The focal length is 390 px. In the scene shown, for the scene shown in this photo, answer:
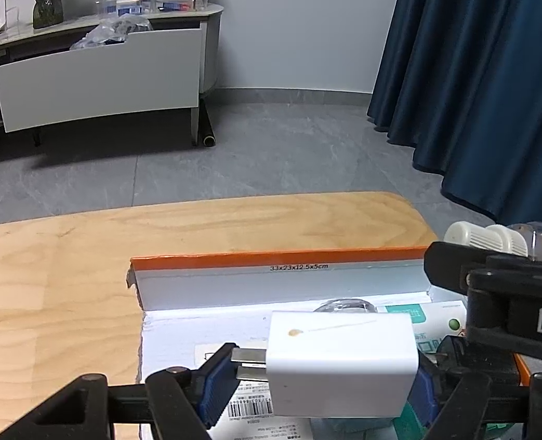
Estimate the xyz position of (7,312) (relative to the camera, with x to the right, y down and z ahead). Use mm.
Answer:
(-184, 55, 217)

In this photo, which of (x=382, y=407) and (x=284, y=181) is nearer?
(x=382, y=407)

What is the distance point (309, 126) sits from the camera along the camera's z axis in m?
1.252

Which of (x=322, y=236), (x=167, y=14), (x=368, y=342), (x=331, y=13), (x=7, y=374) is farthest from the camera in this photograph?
(x=331, y=13)

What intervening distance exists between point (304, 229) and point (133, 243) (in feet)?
0.440

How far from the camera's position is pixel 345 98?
1.377 metres

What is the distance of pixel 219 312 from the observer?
23.4 cm

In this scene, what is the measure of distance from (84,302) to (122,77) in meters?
0.733

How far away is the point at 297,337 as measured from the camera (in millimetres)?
112

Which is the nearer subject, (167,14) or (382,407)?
(382,407)

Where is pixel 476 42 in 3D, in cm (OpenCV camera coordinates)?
(52.3, -49.6, 85.7)

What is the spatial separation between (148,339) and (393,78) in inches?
46.23

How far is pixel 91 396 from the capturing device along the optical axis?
0.081 m

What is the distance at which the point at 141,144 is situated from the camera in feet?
3.475

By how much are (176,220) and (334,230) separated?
0.127 metres

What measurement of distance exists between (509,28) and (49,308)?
3.263 feet

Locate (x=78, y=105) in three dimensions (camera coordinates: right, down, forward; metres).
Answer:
(-0.463, -0.282, 0.820)

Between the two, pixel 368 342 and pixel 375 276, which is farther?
pixel 375 276

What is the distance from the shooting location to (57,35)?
76.1 centimetres

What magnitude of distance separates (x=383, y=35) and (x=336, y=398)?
1.391 m

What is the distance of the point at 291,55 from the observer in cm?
124.4

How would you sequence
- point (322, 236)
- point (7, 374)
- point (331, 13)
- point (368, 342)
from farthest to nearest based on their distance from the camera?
point (331, 13) → point (322, 236) → point (7, 374) → point (368, 342)

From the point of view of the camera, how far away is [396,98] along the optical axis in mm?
1204
